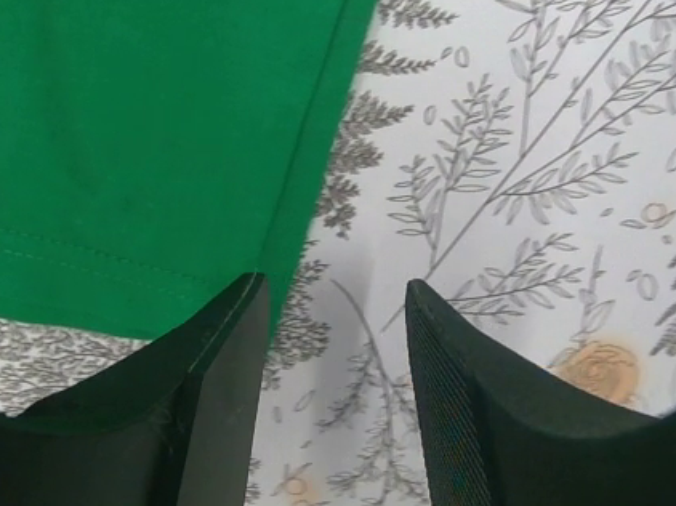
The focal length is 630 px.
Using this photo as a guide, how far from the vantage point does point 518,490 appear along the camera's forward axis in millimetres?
56

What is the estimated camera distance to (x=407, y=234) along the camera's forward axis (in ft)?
0.583

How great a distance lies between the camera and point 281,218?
0.172 m

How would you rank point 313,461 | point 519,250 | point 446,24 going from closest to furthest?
point 446,24 < point 519,250 < point 313,461

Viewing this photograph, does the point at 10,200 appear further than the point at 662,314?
No

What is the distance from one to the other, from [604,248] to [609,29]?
62 millimetres

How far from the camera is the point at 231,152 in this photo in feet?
0.538

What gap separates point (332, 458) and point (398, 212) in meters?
0.085

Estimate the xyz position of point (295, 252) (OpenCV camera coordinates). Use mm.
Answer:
(-12, 0, 177)

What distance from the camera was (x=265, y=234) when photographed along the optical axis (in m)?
0.173

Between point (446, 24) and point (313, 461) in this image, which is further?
point (313, 461)

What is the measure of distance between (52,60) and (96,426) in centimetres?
12.1

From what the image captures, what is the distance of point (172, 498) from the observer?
0.070m

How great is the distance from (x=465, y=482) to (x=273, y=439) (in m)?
0.134

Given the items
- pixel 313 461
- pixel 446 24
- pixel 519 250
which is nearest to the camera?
pixel 446 24

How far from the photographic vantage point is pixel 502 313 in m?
0.189

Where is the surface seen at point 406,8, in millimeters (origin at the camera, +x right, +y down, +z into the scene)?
(17, -62, 155)

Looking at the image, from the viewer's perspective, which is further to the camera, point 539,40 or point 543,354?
point 543,354

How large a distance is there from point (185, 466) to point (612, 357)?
15.9 cm

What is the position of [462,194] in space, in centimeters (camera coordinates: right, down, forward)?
(3.5, -1.6, 17.4)

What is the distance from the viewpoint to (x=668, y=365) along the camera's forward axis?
19.8 centimetres

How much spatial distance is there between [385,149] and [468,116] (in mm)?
24

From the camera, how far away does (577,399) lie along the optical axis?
0.257ft
